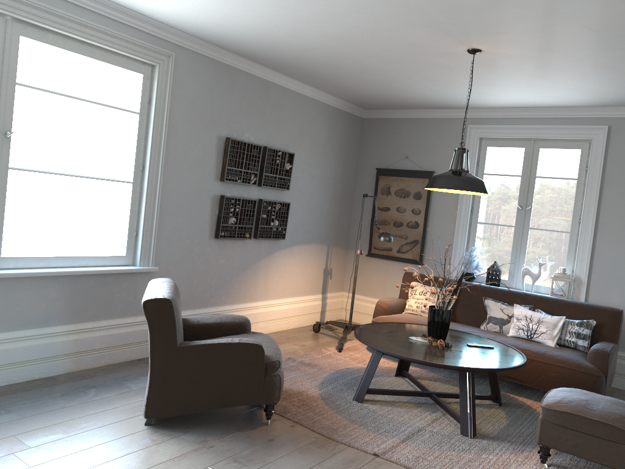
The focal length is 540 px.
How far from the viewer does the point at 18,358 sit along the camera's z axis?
3.71 meters

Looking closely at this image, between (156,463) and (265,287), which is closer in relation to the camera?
(156,463)

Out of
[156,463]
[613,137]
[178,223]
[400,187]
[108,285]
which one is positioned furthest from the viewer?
[400,187]

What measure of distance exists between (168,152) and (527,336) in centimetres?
358

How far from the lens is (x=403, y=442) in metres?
3.43

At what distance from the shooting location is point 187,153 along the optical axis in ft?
15.6

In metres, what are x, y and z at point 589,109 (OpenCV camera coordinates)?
(2.81, -1.23, 5.48)

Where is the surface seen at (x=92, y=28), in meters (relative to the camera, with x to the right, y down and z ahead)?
(-1.58, -1.45, 3.88)

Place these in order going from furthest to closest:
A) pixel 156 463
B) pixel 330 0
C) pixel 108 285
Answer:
pixel 108 285 > pixel 330 0 > pixel 156 463

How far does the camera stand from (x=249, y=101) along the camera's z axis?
5312mm

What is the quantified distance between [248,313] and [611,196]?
385 cm

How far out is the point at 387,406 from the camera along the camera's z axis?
4034 mm

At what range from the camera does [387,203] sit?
6785mm

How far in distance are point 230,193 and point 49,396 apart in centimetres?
242

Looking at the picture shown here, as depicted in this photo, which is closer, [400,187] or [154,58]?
[154,58]

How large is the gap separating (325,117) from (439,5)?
3.13 metres

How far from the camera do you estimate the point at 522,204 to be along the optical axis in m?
5.93

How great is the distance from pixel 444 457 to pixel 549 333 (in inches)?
81.2

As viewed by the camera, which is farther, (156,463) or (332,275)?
(332,275)

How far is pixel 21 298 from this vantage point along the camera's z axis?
3.72 meters

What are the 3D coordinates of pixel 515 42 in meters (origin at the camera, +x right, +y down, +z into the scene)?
(1.43, -1.33, 3.82)

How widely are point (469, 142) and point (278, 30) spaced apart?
2977mm

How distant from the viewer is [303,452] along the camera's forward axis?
316 centimetres
